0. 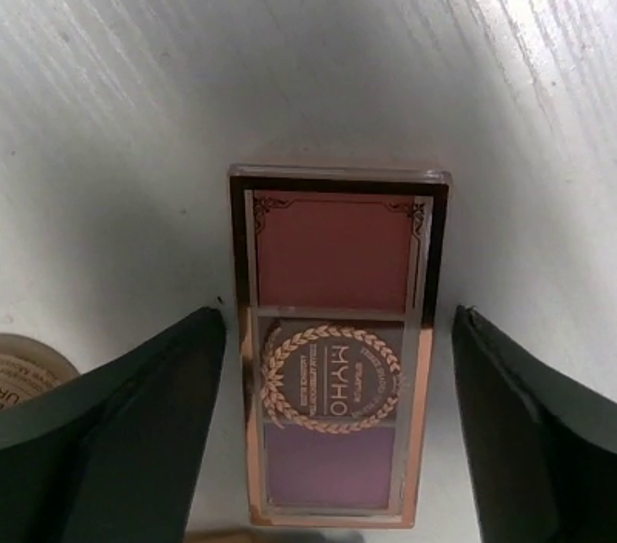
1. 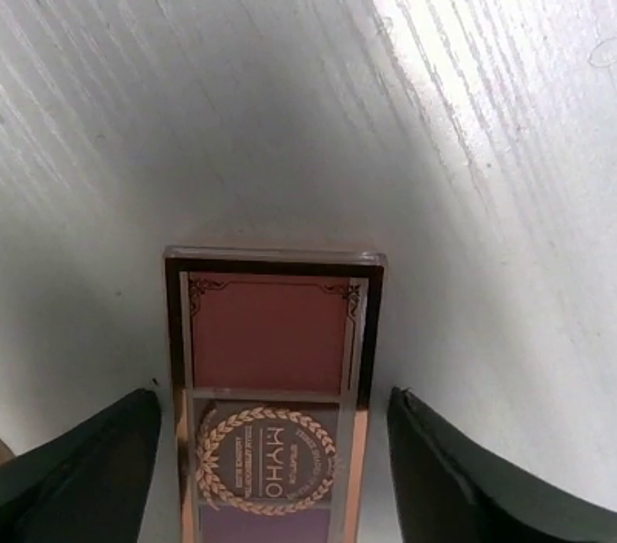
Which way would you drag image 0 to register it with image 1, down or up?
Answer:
down
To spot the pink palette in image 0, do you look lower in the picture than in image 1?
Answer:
no
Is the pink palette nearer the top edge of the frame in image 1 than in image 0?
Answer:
no
